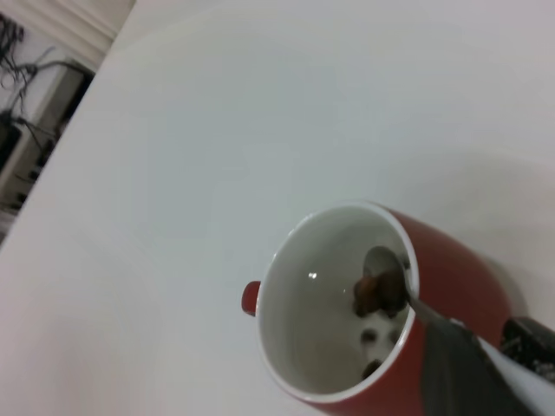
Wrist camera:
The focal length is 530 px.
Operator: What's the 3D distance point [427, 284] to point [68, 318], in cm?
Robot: ~42.4 centimeters
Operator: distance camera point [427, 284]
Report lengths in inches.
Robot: Maybe 7.0 inches.
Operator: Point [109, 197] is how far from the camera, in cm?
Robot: 54.7 centimeters, roughly.
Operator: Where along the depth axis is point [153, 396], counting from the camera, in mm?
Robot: 385 millimeters or so.
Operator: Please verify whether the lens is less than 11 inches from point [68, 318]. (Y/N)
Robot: N
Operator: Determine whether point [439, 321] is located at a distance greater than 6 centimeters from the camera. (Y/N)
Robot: Y
